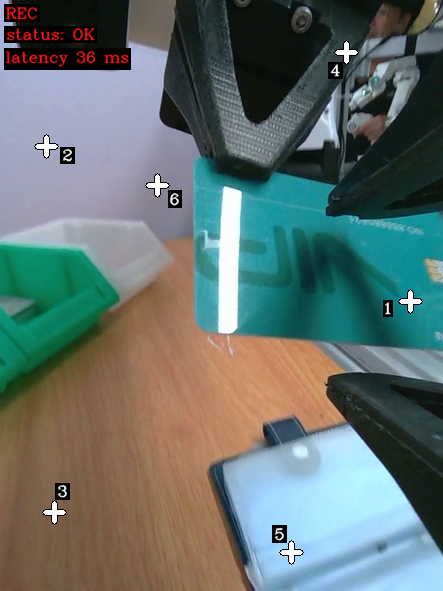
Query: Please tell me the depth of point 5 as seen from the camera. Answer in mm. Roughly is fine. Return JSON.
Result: {"value_mm": 164}
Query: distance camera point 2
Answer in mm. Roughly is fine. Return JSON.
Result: {"value_mm": 584}
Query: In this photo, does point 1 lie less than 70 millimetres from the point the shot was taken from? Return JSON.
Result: {"value": false}
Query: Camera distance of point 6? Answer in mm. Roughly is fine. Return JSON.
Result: {"value_mm": 666}
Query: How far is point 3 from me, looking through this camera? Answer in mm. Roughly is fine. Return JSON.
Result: {"value_mm": 198}
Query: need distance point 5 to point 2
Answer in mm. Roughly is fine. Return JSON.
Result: {"value_mm": 638}
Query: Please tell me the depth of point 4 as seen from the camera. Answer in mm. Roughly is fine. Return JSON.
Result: {"value_mm": 113}
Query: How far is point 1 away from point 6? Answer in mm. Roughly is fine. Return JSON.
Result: {"value_mm": 618}
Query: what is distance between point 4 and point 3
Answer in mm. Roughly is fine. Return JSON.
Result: {"value_mm": 250}
